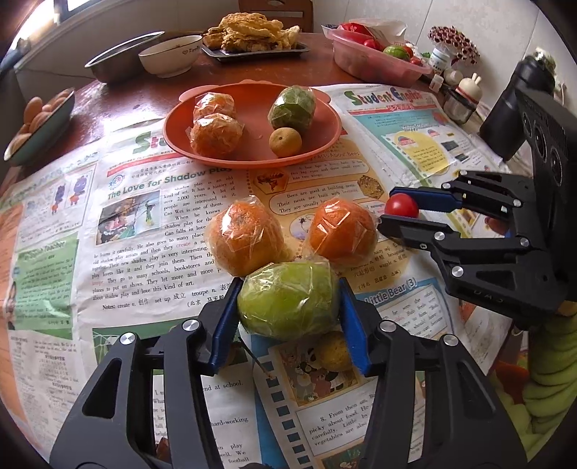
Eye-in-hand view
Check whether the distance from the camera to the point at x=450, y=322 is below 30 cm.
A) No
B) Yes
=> B
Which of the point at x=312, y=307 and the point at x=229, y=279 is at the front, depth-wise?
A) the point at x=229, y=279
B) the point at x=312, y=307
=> B
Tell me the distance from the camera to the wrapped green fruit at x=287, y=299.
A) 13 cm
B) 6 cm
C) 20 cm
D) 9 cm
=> D
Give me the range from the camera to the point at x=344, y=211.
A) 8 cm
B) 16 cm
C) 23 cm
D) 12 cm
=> D
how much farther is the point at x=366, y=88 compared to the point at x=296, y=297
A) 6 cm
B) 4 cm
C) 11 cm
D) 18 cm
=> D
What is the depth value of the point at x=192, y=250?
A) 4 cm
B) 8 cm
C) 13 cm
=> C
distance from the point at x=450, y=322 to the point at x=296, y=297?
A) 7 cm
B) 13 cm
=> B
